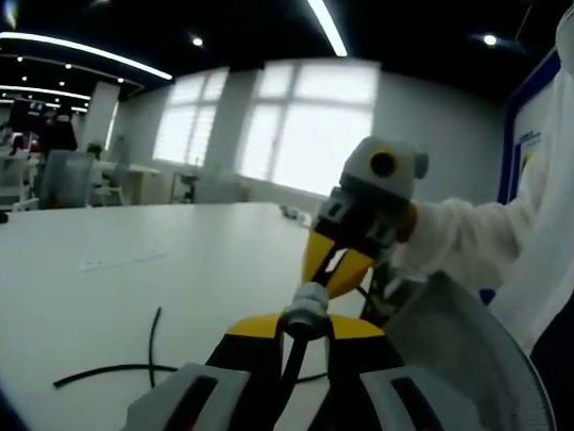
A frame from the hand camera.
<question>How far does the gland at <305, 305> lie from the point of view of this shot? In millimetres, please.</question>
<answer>103</answer>
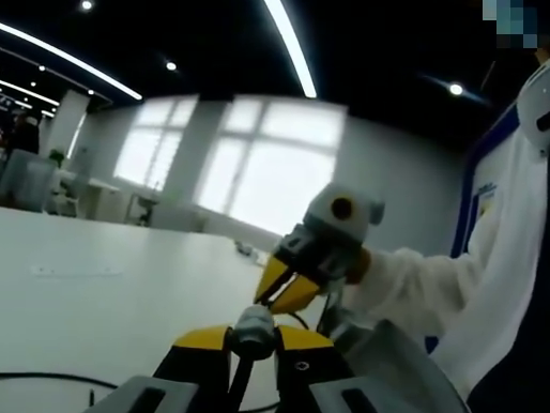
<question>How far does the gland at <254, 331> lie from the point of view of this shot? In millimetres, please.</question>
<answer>92</answer>
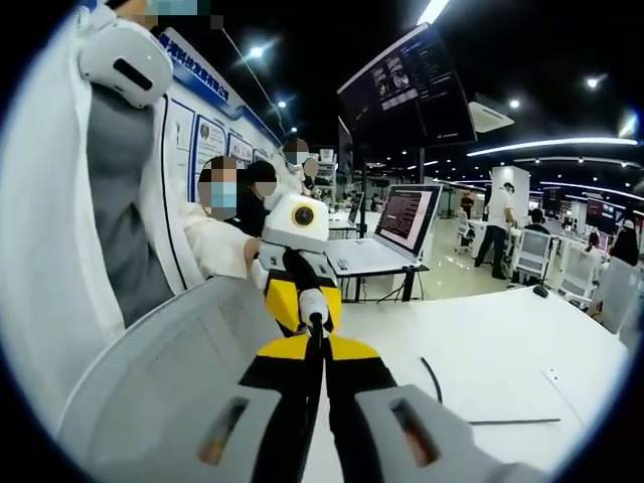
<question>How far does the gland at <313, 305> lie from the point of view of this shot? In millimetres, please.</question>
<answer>156</answer>
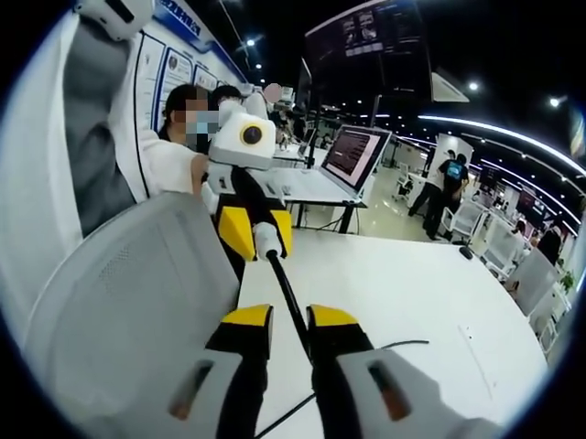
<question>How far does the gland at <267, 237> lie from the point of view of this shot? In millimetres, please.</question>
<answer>149</answer>
